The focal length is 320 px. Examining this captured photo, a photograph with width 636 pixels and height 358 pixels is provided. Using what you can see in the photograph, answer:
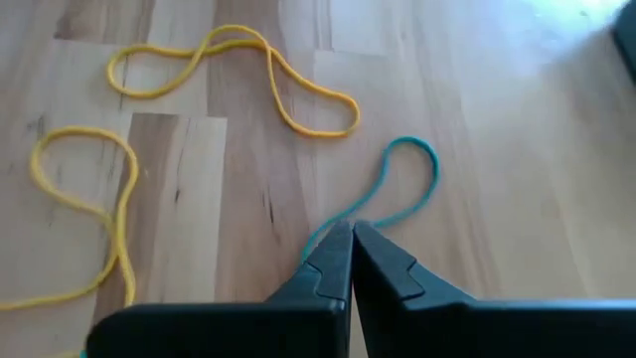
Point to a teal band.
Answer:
(412, 170)

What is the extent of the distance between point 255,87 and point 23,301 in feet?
0.430

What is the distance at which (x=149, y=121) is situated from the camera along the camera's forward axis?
6.01 inches

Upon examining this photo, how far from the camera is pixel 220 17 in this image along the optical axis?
182 millimetres

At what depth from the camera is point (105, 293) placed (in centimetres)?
12.5

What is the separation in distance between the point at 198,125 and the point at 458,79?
152 millimetres

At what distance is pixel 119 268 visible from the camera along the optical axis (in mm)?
129

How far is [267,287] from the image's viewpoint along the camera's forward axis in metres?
0.136

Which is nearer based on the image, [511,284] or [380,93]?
[511,284]

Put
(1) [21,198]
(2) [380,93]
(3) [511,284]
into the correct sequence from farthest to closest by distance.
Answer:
(2) [380,93] → (3) [511,284] → (1) [21,198]

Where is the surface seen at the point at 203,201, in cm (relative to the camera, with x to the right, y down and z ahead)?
(-5.4, 1.0, 14.4)

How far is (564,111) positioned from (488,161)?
72 mm

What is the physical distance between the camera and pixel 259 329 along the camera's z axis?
0.034 meters

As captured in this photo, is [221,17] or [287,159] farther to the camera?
[221,17]

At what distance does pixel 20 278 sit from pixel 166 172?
6.5cm

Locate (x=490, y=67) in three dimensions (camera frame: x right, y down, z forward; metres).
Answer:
(0.105, -0.071, 0.203)

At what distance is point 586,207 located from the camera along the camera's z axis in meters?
0.177

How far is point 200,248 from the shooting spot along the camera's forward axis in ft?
0.449
